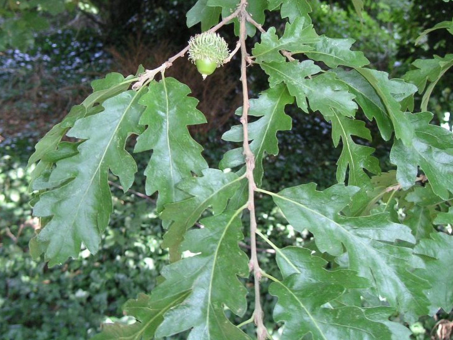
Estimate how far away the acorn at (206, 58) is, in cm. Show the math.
Edge pixels: (196, 34), (219, 67)
Actual size ≈ 2.7 cm
Size in the image = √((219 − 196)² + (67 − 34)²) = 40 px
Focal length ≈ 790 px
Distance from the camera = focal length × actual size / size in the image = 790 × 2.7 / 40 = 53.3 cm
